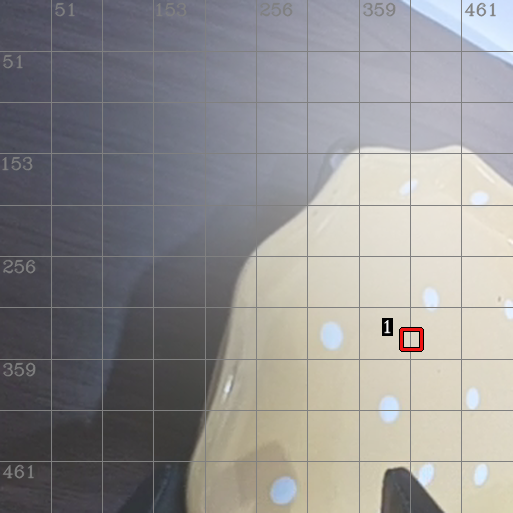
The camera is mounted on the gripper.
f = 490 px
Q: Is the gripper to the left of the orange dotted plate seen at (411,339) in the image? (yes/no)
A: yes
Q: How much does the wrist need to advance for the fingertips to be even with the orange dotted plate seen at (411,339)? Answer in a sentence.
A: In the gripper's forward direction, the gap from the tips to the orange dotted plate seen at (411,339) measures 68 millimeters.
